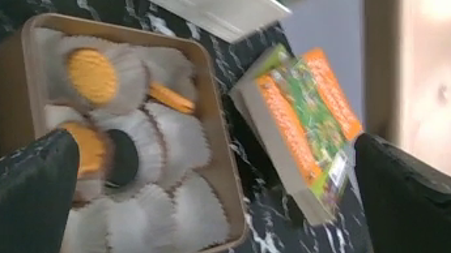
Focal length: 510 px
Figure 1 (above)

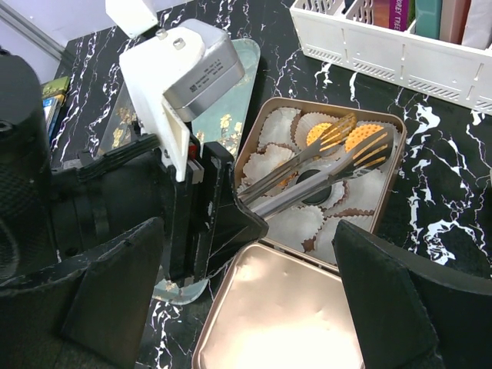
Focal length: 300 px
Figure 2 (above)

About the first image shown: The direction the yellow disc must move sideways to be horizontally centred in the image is right.
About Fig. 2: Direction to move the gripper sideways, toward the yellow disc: right.
